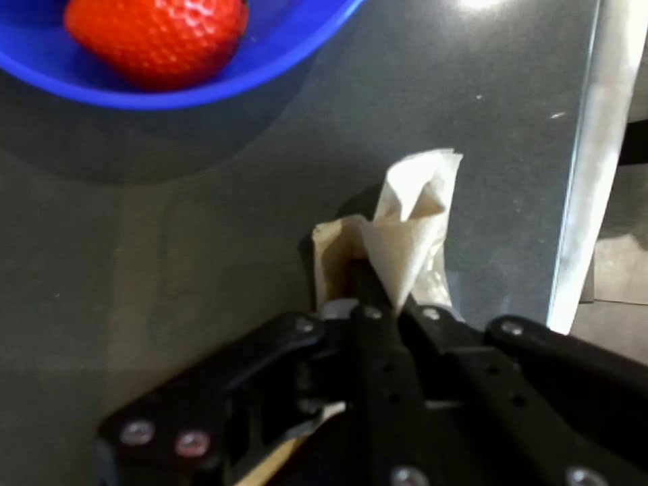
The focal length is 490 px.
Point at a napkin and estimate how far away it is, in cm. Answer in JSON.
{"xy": [411, 230], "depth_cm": 13.6}
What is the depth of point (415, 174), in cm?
14.8
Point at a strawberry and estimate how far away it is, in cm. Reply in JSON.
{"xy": [158, 40], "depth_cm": 12.6}
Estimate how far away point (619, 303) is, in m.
1.072
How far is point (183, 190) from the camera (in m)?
0.173
